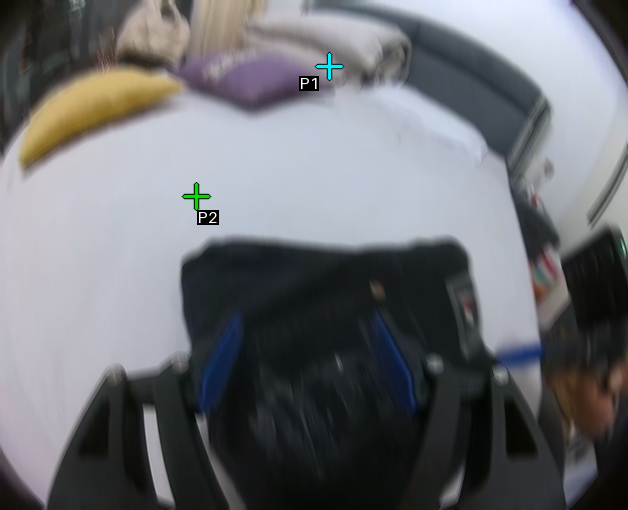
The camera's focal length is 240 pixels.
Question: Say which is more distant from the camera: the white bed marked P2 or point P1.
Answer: Point P1.

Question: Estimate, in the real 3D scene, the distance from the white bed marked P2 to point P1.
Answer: 118.4 centimetres.

